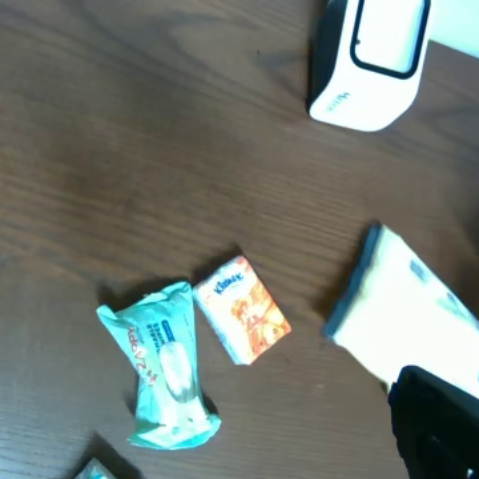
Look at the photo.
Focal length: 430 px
> can u tell if the green packet located at [152, 327] is left or right of gripper
Left
> With 8.5 cm more along my pointing direction, would I still be short of the green packet located at [152, 327]? Answer yes or no.
Yes
